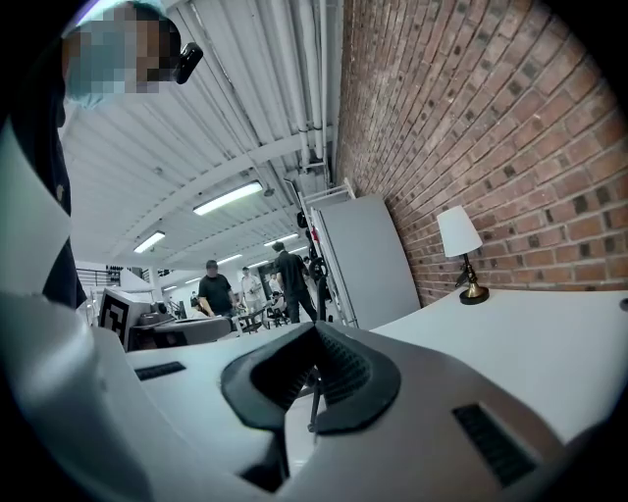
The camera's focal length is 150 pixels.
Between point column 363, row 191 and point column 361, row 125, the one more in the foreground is point column 361, row 125.
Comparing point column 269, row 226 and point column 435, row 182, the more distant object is point column 269, row 226.
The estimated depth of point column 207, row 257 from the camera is 12ft.
